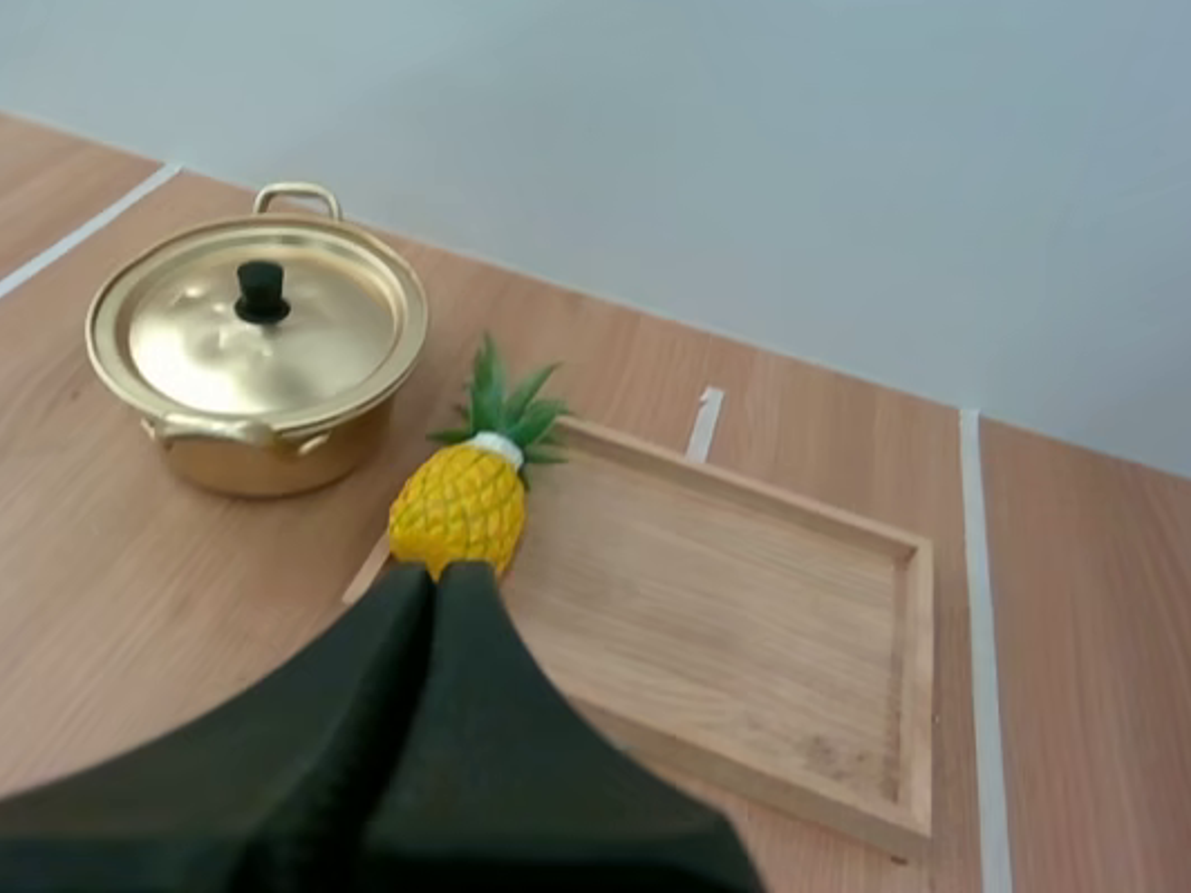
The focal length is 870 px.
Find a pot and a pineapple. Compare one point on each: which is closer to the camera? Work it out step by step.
Pot: pixel (260, 339), depth ≈ 43.2 cm
Pineapple: pixel (460, 511), depth ≈ 38.2 cm
Comparison: 38.2 < 43.2
Answer: pineapple
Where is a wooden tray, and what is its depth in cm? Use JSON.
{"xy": [735, 625], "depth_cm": 42.1}
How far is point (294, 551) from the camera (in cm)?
43.2
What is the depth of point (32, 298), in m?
0.548
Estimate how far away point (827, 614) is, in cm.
43.2
